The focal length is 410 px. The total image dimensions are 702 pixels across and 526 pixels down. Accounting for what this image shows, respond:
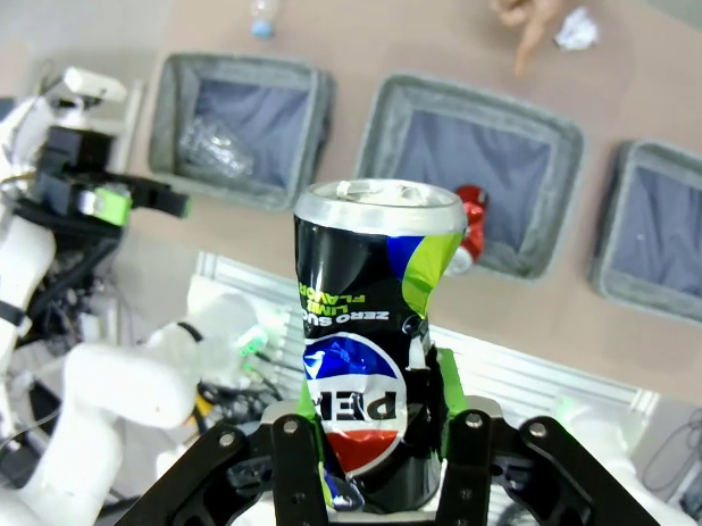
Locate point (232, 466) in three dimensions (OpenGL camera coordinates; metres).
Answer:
(-0.030, -0.052, -0.094)

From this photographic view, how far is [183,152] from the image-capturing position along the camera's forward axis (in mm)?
692

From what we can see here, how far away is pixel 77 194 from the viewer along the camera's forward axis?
306 millimetres

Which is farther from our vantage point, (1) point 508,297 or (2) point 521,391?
(2) point 521,391

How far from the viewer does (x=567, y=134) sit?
1.651 feet

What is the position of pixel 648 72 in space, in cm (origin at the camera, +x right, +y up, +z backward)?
(45.0, 29.0, -46.7)

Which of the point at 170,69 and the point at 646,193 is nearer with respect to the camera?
the point at 646,193

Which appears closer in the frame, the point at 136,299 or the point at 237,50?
the point at 237,50

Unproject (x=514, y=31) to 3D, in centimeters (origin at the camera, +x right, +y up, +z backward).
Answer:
(24.2, 34.4, -52.0)

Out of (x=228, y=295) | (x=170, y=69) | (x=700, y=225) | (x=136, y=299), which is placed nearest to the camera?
(x=700, y=225)

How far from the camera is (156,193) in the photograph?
39.7 centimetres

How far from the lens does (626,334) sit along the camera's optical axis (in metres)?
0.550

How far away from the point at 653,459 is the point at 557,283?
1567 millimetres

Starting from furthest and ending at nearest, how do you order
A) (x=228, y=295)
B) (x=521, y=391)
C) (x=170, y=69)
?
(x=228, y=295)
(x=521, y=391)
(x=170, y=69)

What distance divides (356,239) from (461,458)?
6.0 centimetres

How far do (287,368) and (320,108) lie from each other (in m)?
0.547

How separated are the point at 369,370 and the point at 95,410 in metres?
0.603

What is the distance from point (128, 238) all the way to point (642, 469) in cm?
270.3

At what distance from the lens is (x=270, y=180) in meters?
0.661

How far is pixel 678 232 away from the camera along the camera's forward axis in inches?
19.38

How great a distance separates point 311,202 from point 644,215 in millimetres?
599

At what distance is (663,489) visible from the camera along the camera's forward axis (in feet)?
4.456

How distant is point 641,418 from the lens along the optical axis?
0.677 m
